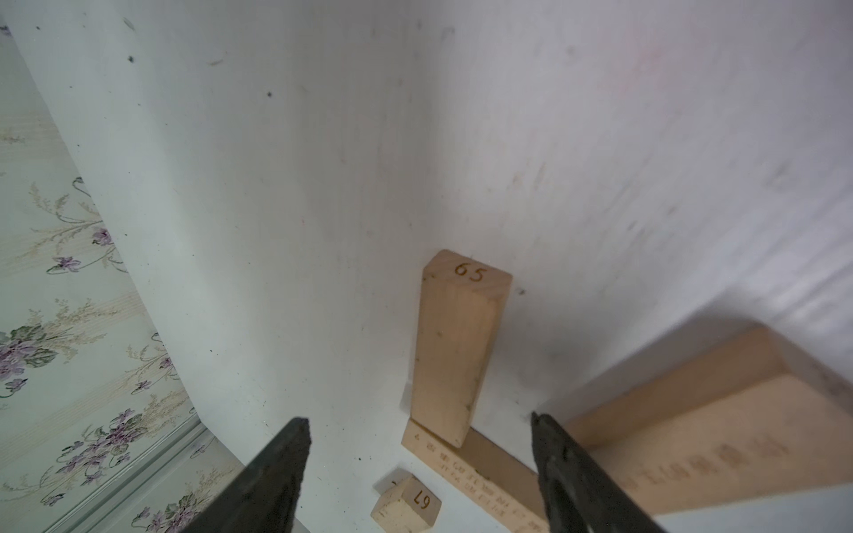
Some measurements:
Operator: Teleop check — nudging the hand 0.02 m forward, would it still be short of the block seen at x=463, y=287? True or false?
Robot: false
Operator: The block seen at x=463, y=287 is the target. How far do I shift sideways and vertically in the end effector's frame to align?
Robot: right: 0.011 m, up: 0.044 m
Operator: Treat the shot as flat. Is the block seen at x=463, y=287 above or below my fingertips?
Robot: above
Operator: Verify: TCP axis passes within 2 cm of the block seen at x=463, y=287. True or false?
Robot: false
